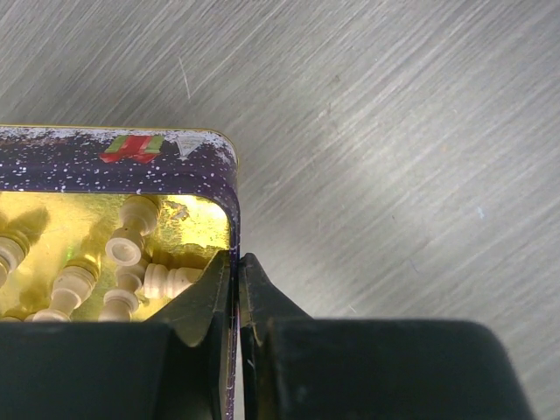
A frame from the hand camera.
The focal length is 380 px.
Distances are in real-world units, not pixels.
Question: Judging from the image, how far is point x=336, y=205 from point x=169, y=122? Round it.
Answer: 5 inches.

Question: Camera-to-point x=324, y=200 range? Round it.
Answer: 11 inches.

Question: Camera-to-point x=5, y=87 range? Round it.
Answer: 10 inches.

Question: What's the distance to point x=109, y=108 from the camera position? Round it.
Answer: 10 inches.

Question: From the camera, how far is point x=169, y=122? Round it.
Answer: 10 inches.

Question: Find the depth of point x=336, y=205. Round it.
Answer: 11 inches.

